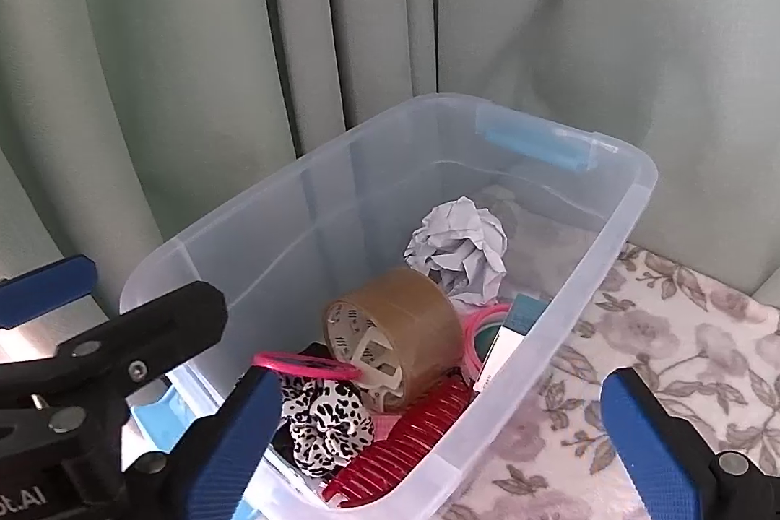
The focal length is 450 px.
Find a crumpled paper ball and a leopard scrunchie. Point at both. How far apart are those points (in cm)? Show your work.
Crumpled paper ball: pixel (458, 253), depth ≈ 31.4 cm
Leopard scrunchie: pixel (328, 420), depth ≈ 22.6 cm
Gap across the image ≈ 11.8 cm
Depth gap = 31.4 − 22.6 = 8.8 cm
Straight-line distance = √(gap across the image² + depth gap²) = √(11.8² + 8.8²) = 14.7 cm
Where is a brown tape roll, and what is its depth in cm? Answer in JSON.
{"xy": [406, 314], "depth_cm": 26.0}
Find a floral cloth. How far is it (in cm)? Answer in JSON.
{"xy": [681, 373], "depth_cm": 31.5}
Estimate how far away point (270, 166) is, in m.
0.351
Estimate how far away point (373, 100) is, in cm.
38.6
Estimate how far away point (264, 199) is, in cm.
26.5
